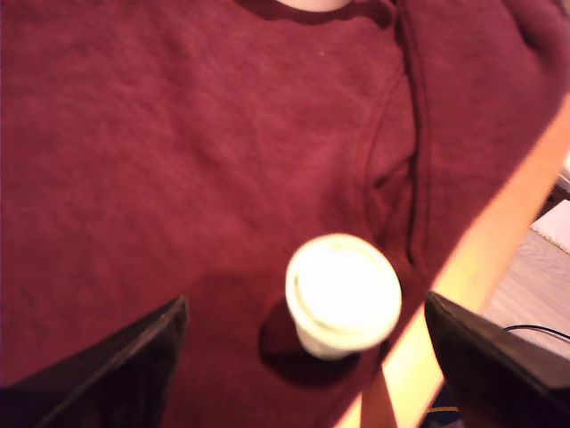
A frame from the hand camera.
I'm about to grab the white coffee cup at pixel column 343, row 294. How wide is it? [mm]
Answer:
36
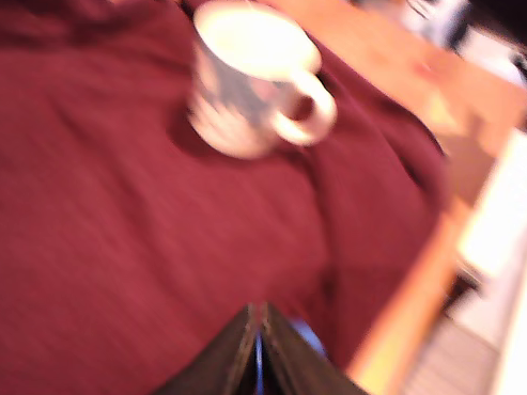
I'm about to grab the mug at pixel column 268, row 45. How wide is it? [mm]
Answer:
91
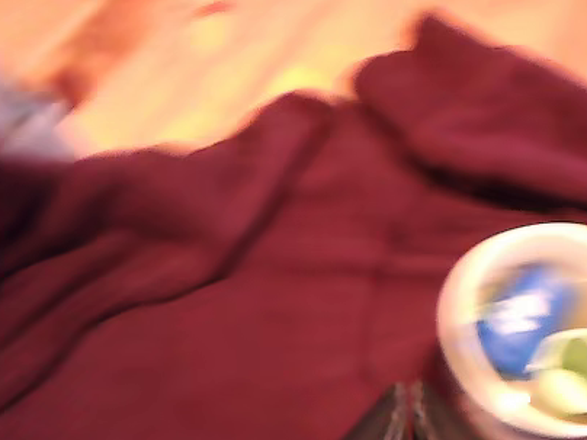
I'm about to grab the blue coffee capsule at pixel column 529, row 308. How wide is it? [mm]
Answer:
26
